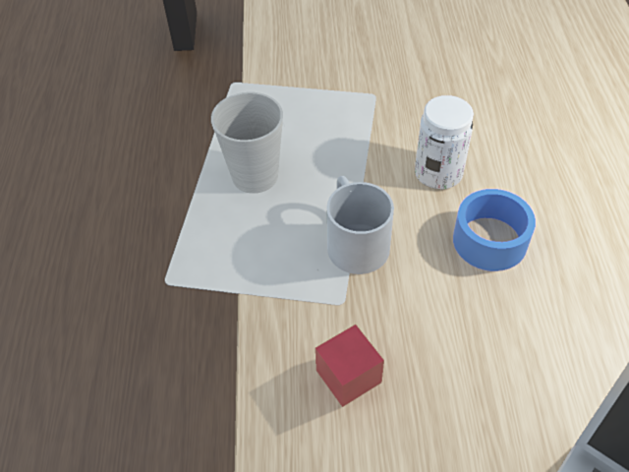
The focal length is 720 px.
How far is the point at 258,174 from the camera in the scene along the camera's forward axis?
3.086 feet

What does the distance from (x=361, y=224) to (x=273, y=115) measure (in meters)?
0.18

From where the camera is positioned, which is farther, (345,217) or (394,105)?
(394,105)

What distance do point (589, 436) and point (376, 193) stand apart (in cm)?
35.7

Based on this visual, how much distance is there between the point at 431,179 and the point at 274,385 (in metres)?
0.35

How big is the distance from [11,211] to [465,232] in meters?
1.66

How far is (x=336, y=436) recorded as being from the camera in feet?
2.51

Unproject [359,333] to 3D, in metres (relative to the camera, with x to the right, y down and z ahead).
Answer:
(0.049, 0.106, 0.780)

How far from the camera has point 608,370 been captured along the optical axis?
31.67 inches

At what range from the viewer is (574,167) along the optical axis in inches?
39.04

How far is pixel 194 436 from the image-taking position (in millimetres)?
1692

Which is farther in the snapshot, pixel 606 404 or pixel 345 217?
pixel 345 217

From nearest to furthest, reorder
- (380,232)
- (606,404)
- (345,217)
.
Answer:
(606,404), (380,232), (345,217)

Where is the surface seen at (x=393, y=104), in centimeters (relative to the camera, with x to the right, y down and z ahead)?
(11.9, -19.7, 107.8)

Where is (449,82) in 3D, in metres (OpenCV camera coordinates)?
(0.208, -0.237, 1.106)

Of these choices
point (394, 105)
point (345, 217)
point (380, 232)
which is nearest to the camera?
point (380, 232)

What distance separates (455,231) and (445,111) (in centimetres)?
15.0

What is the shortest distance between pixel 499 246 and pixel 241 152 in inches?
13.22

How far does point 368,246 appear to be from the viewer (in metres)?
0.85

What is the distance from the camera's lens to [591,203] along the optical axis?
0.95m

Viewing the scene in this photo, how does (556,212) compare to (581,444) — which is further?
(556,212)

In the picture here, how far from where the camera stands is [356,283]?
88.3cm

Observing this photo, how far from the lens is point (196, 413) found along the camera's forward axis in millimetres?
1726
